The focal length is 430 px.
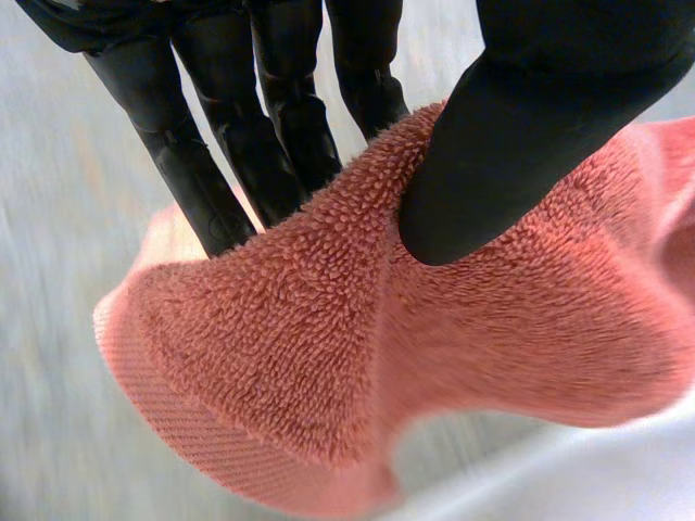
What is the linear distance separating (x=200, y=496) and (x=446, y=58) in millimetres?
736

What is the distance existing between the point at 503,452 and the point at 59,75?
82.1 cm

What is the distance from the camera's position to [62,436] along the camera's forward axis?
1.722 feet

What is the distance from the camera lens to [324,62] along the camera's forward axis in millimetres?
645

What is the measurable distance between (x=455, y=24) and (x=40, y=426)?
830 millimetres

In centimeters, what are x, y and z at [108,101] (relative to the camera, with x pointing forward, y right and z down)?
(57.6, -32.8, -22.2)

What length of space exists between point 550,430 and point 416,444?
21.4 cm

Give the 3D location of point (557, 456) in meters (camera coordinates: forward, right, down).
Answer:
(0.586, 0.290, 0.267)

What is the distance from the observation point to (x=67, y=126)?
564mm

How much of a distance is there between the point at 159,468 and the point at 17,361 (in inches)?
8.63

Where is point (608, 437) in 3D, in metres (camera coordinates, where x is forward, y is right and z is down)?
(0.579, 0.357, 0.239)

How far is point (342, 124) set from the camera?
63.8 cm

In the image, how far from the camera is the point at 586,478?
0.514 meters

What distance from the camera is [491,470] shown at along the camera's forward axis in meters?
0.615

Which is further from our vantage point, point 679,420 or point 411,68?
point 411,68

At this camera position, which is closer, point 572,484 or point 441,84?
point 572,484

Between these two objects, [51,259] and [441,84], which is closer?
[51,259]

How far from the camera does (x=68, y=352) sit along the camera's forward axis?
0.536m

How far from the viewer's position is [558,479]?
53.3 centimetres

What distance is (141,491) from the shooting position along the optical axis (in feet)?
1.756

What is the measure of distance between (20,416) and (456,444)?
574 mm
